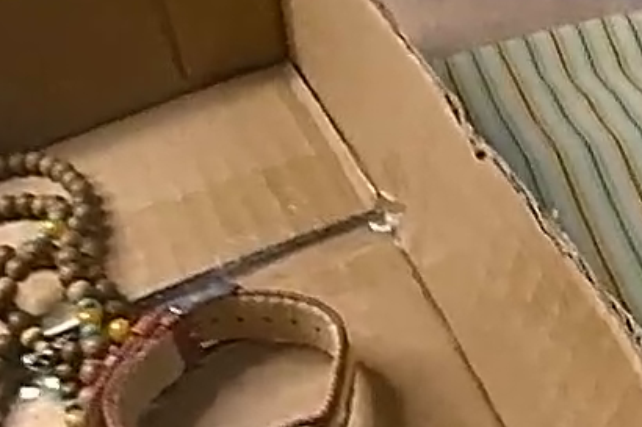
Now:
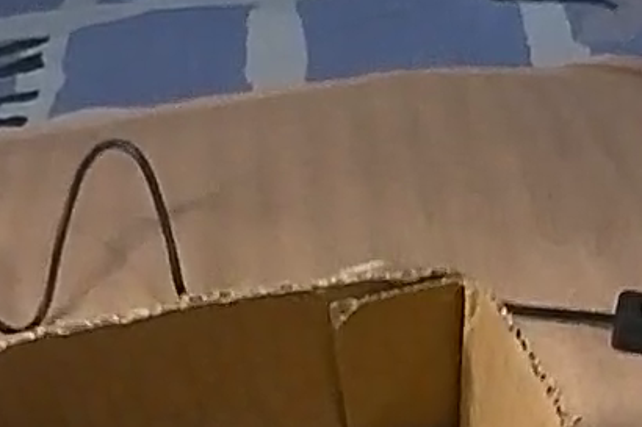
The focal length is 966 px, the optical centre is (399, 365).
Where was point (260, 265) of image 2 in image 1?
out of view
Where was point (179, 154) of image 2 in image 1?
out of view
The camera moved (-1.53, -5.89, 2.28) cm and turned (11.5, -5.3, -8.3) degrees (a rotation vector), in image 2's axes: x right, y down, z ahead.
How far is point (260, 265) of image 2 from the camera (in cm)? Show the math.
Same point in image 1: out of view, so can't triangulate
Depth by eye ≈ 36.5 cm
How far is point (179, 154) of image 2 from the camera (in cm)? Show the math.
Same point in image 1: out of view, so can't triangulate
Depth by eye ≈ 42.3 cm
